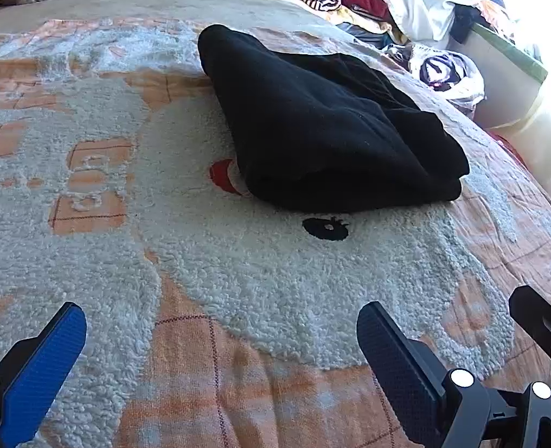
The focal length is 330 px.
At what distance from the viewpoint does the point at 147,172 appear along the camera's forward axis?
211mm

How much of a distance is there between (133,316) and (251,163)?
0.11 metres

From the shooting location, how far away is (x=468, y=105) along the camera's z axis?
1.31m

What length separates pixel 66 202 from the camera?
0.569 feet

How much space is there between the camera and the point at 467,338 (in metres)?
0.18

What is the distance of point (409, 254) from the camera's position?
0.711 feet

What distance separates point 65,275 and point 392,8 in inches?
74.85

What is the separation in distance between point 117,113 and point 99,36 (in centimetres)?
27.1

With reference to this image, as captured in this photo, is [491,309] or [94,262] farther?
[491,309]

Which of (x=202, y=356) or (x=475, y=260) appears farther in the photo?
(x=475, y=260)

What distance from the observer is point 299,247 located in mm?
195

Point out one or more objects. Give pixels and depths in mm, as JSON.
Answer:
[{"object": "small black eye motif", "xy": [324, 229], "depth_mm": 218}, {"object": "folded black garment", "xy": [328, 125], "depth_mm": 202}, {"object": "orange-and-white fleecy blanket", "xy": [166, 385], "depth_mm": 120}]

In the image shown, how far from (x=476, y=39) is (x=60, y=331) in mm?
2132

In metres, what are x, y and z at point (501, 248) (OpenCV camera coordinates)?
(0.214, 0.024, 0.261)

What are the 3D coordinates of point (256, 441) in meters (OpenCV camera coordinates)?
(-0.004, 0.088, 0.116)

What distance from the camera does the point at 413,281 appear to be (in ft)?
0.67

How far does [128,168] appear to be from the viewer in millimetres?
210

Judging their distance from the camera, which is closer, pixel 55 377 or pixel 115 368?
pixel 55 377
